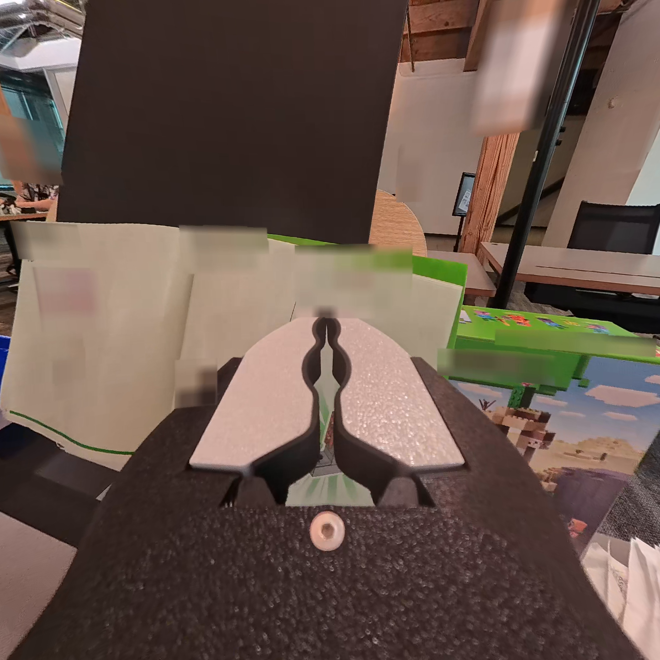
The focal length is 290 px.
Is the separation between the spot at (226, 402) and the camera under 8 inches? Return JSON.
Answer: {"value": true}
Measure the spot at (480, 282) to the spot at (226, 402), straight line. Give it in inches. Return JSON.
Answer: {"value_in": 59.1}
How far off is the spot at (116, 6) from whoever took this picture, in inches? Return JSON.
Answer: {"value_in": 9.4}
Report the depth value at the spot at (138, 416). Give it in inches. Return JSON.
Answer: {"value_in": 8.3}
